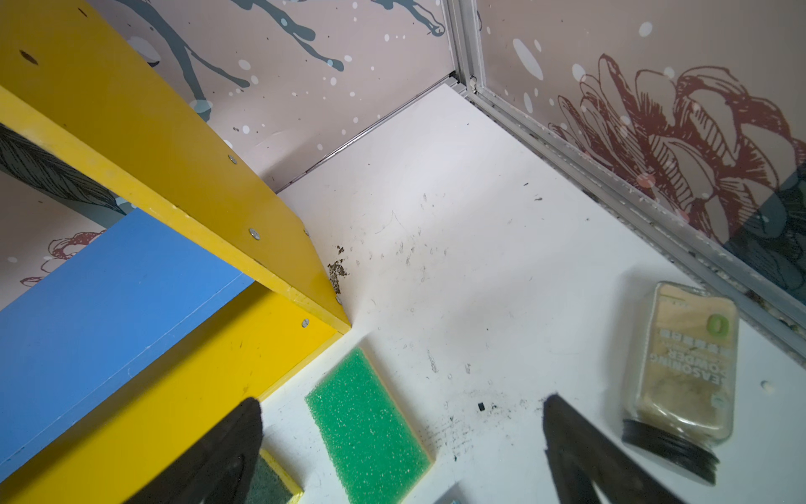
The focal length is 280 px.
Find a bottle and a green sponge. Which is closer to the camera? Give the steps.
Bottle: pixel (681, 364), depth ≈ 17.4 cm
Green sponge: pixel (376, 452), depth ≈ 23.2 cm
Comparison: 17.4 < 23.2
Answer: bottle
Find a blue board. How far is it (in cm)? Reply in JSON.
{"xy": [110, 310], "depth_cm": 23.5}
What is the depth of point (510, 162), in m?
0.35
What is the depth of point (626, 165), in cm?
32.0
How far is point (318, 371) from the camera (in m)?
0.30
